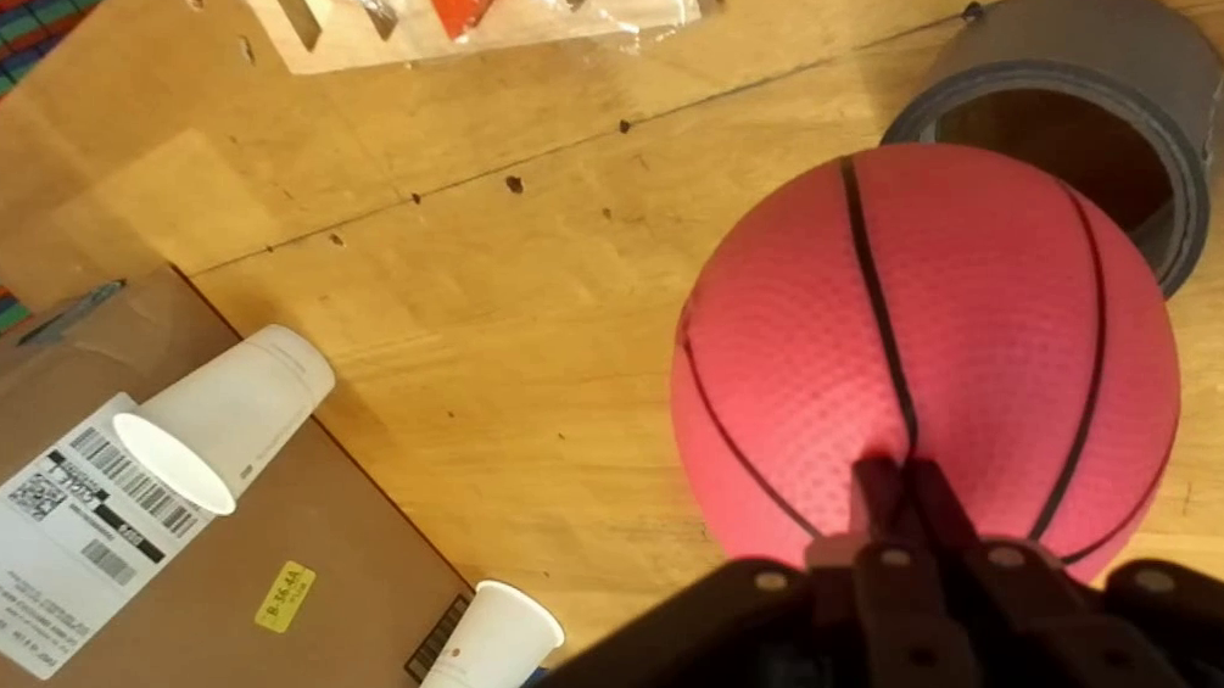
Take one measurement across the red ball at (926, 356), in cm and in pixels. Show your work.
Real size ≈ 10.2 cm
Edges: (676, 344), (1177, 369)
Size in pixels = √((1177 − 676)² + (369 − 344)²) = 502 px
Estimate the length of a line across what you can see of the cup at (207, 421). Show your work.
Real size ≈ 12.5 cm
Edges: (161, 479), (284, 327)
Size in pixels = √((284 − 161)² + (479 − 327)²) = 196 px
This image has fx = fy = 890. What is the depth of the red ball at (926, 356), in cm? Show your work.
Distance from the camera = focal length × real size ÷ size in pixels = 890 × 10.2 ÷ 502 = 18.1 cm
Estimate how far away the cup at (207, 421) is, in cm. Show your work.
Distance from the camera = focal length × real size ÷ size in pixels = 890 × 12.5 ÷ 196 = 56.8 cm
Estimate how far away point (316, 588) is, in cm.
67.3
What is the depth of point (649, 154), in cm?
35.6
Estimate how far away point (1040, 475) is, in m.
0.166
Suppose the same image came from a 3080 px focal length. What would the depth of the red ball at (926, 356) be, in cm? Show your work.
Distance from the camera = focal length × real size ÷ size in pixels = 3080 × 10.2 ÷ 502 = 62.6 cm
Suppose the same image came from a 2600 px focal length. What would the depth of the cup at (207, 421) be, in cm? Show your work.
Distance from the camera = focal length × real size ÷ size in pixels = 2600 × 12.5 ÷ 196 = 165.8 cm
